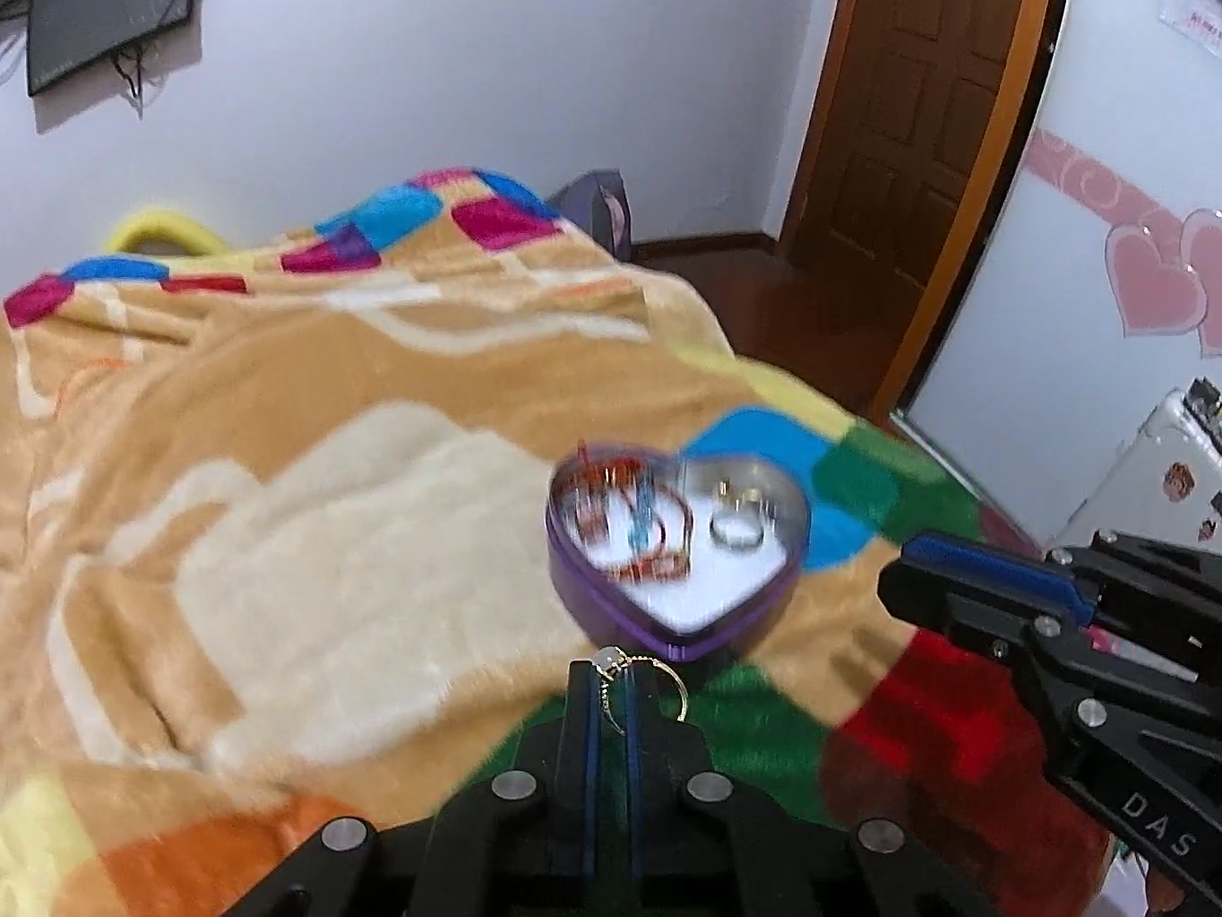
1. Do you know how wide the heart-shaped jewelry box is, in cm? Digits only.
9.0
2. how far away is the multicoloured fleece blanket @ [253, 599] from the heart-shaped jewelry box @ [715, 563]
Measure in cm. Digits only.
18.5
